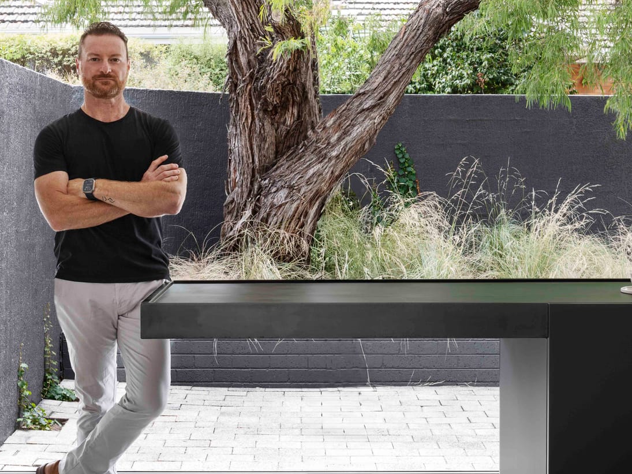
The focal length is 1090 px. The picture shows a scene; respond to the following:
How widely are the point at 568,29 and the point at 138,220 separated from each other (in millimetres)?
3001

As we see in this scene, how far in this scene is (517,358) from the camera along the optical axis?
119 inches

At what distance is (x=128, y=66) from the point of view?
11.4 ft

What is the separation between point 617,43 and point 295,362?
2250 mm

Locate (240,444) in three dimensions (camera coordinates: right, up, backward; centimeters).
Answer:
(-33, -91, -477)

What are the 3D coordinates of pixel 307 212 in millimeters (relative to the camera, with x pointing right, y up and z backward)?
(-38, 120, -5286)

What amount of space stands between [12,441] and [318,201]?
1796 millimetres

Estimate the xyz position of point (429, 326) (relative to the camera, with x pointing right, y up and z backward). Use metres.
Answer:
(0.27, -0.21, -2.56)

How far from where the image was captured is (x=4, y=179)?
471cm

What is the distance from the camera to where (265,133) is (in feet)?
18.0

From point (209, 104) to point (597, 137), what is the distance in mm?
1881

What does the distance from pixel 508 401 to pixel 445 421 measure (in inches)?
73.5

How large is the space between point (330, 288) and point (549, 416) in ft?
2.55

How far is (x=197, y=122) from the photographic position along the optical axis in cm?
531

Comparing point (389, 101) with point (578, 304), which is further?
point (389, 101)

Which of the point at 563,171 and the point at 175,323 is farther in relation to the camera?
the point at 563,171

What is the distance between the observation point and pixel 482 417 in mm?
5076

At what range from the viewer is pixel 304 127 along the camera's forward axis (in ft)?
18.1

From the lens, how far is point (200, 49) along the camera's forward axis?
5341mm

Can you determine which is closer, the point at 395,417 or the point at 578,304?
the point at 578,304

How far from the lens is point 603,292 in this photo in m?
2.99
